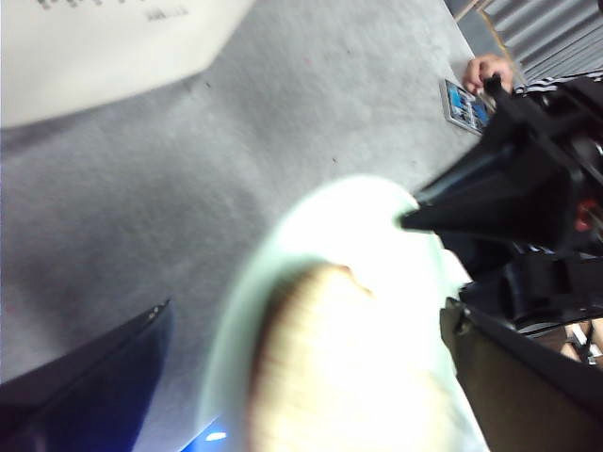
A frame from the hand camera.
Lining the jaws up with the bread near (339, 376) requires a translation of 1.1 centimetres to the right and 3.4 centimetres down.
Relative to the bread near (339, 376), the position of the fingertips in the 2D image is higher.
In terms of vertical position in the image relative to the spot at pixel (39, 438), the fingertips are further up.
